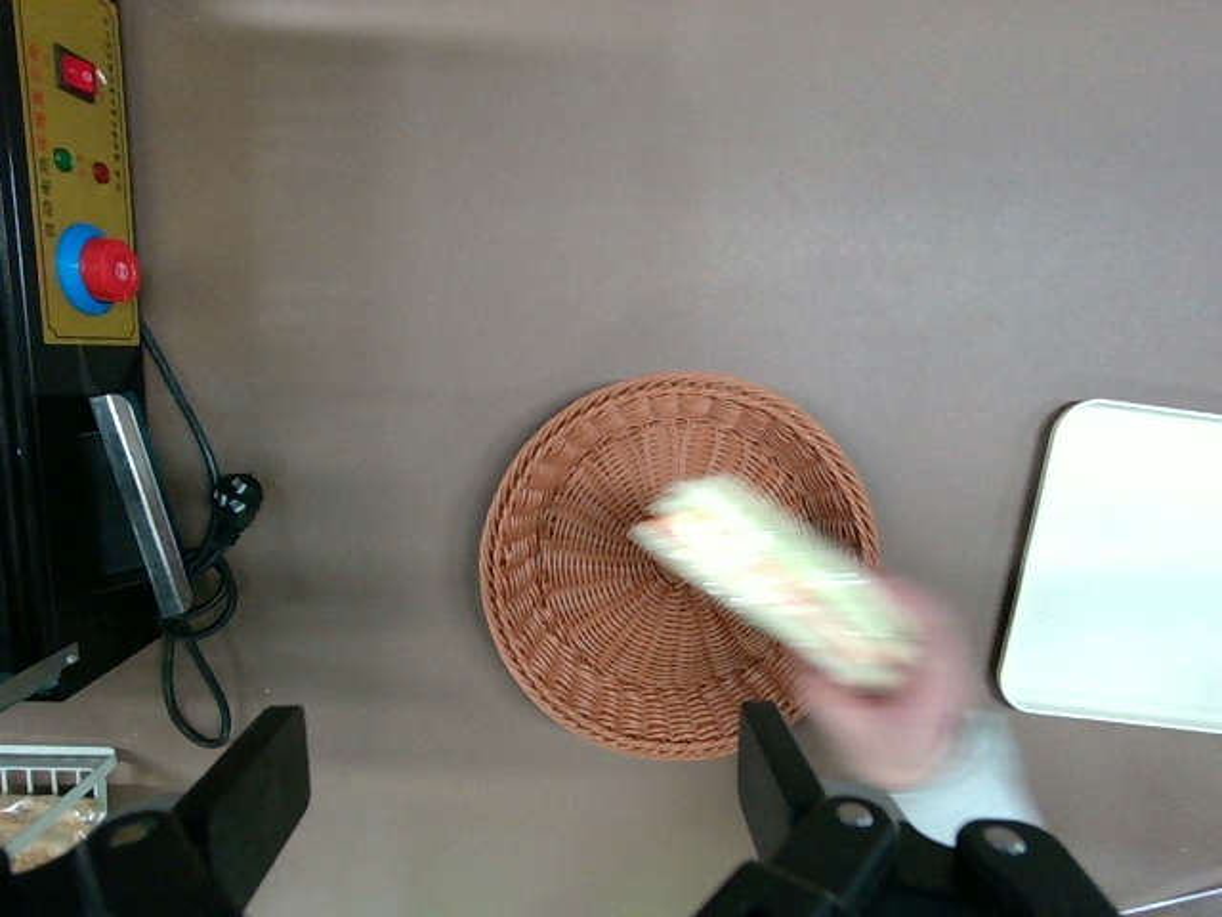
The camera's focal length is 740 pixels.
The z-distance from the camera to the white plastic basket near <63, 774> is 59.9 cm.
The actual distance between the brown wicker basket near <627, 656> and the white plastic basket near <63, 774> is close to 46.8 cm.
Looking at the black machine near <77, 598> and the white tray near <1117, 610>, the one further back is the white tray.
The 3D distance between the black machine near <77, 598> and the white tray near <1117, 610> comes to 78.4 cm.
